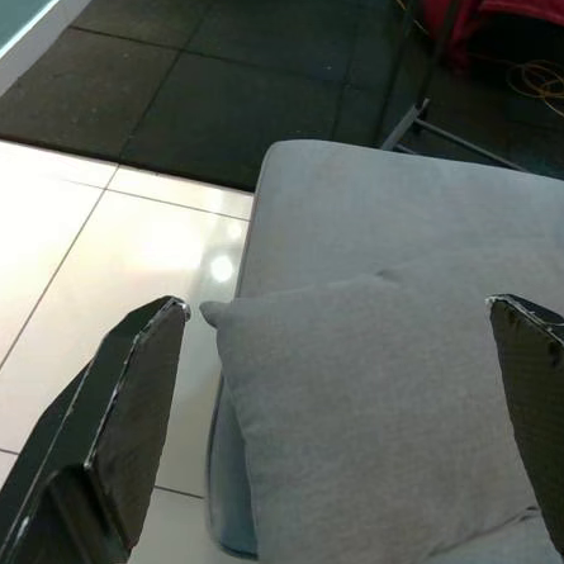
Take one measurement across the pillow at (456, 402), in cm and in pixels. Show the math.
Physical size: about 23.8 cm
Endpoints: (425, 257), (484, 531)
Size in pixels = sqrt((484 - 425)^2 + (531 - 257)^2) = 280 px
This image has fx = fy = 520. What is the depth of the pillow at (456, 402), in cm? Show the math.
Depth = focal length * physical size / size in pixels = 520 * 23.8 / 280 = 44.2 cm
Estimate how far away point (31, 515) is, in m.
0.06
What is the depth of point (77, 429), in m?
0.07
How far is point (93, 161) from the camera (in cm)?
111.7
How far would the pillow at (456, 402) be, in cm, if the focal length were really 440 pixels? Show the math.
Depth = focal length * physical size / size in pixels = 440 * 23.8 / 280 = 37.4 cm
